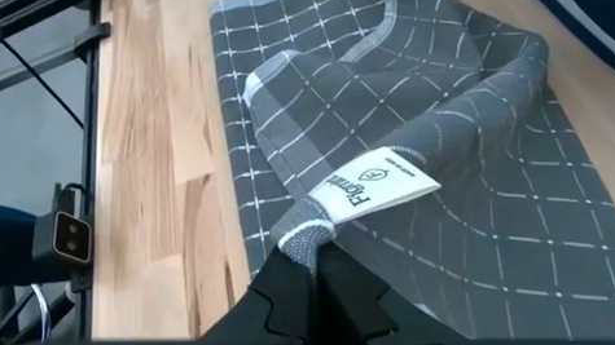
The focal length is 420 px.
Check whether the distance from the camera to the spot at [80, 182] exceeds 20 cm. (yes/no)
yes
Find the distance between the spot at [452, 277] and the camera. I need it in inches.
roughly 11.0 in
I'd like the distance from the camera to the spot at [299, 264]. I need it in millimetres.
roughly 85 mm
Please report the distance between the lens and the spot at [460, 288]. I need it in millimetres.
roughly 278 mm
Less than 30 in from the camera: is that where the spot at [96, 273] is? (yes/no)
yes
